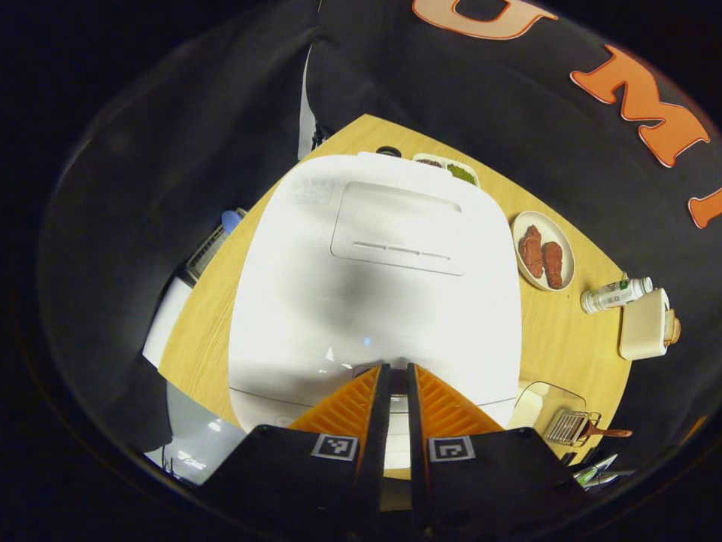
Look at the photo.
Which has the lower depth value, the surface at x=552, y=391 or the surface at x=395, y=273? Answer: The surface at x=395, y=273.
What's the camera depth reading for the surface at x=375, y=448 in inches? Answer: 2.4 in.
Does the surface at x=243, y=225 fall at a range of less than 30 in from the camera? Answer: Yes.
